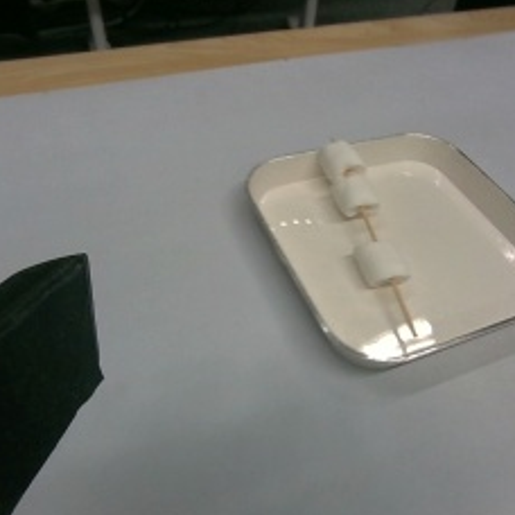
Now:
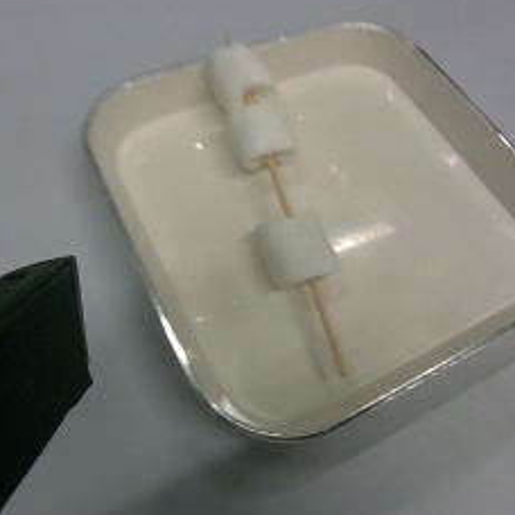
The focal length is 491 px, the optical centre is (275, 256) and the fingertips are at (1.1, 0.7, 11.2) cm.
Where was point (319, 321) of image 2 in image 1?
[398, 307]
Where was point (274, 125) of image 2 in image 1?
[365, 189]
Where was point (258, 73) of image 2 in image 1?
[355, 158]
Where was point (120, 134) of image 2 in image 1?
[262, 192]
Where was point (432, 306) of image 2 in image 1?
[471, 307]
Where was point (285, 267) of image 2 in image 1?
[377, 271]
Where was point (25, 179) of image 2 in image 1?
[201, 214]
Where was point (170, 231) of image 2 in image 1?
[296, 250]
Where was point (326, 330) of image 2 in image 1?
[403, 311]
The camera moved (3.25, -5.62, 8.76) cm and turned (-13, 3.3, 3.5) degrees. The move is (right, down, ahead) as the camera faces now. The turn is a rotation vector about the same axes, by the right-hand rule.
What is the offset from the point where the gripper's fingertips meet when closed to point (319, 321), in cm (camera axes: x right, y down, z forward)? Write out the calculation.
Match in image 1: (398, 307)
Lens distortion: small
Corrected for the turn = (398, 307) rotated by (13, -3.3, -3.5) degrees = (368, 188)
Shift in y = 188 - 321 = -133 px
Pixels from centre = 188 - 256 = -68 px
Depth = (focal length · move down - pixels from centre · move ahead) / shift = (491 · (-5.62) - (-68) · 8.76) / (-133) = (-2759.42 - (-595.68)) / (-133) = -2163.74 / (-133) = 16.3 cm
Right of the camera = (x - centre x) · depth / focal length = (319 - 275) · 16.3 / 491 = 1.5 cm
Down from the camera = (y - centre y) · depth / focal length = (321 - 256) · 16.3 / 491 = 2.2 cm
Offset = (right, down, depth) - fingertips = (1.5, 2.2, 16.3) - (1.1, 0.7, 11.2) = (0.4, 1.5, 5.1) cm
Between the fingers? no
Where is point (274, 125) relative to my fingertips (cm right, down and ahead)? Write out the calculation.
Match in image 1: (365, 189)
Lens distortion: small
Corrected for the turn = (365, 189) rotated by (13, -3.3, -3.5) degrees = (332, 66)
Shift in y = 66 - 125 = -59 px
Pixels from centre = 66 - 256 = -190 px
Depth = (focal length · move down - pixels from centre · move ahead) / shift = (491 · (-5.62) - (-190) · 8.76) / (-59) = (-2759.42 - (-1664.4)) / (-59) = -1095.02 / (-59) = 18.6 cm
Right of the camera = (x - centre x) · depth / focal length = (274 - 275) · 18.6 / 491 = 0.0 cm
Down from the camera = (y - centre y) · depth / focal length = (125 - 256) · 18.6 / 491 = -5.0 cm
Offset = (right, down, depth) - fingertips = (0.0, -5.0, 18.6) - (1.1, 0.7, 11.2) = (-1.1, -5.7, 7.4) cm
Between the fingers? no
